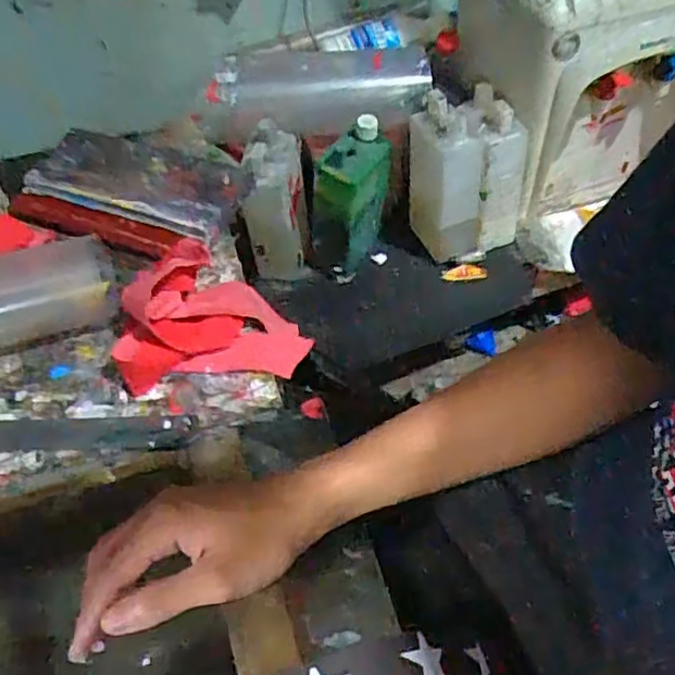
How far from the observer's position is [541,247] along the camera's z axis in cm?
93.2

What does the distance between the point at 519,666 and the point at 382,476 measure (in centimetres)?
15.9

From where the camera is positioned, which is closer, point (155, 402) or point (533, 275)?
point (155, 402)

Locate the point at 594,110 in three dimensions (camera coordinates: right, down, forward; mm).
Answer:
(324, -287, 854)

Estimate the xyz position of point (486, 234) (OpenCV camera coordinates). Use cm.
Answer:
(20.2, -14.0, 92.0)

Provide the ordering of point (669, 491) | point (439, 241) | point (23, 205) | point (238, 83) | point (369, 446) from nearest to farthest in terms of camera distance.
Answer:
point (669, 491) < point (369, 446) < point (23, 205) < point (238, 83) < point (439, 241)

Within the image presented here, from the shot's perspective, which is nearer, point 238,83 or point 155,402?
point 155,402

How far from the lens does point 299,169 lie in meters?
0.825

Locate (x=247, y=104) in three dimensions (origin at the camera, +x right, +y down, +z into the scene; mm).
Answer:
(-108, -279, 817)

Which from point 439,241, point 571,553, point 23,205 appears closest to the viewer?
point 571,553

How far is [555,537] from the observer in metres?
0.470

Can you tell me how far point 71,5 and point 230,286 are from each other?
0.500m

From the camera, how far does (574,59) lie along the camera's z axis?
0.770m

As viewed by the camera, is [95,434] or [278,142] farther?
[278,142]

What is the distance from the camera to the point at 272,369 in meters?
0.517

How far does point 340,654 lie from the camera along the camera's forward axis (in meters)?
0.395

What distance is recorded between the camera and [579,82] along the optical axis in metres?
0.793

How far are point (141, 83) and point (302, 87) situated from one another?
1.133ft

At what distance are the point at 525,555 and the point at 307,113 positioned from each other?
0.617 m

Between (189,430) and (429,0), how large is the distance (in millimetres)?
792

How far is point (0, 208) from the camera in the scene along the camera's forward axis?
0.652 m

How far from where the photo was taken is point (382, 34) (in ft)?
3.023

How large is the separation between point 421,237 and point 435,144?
0.402 ft
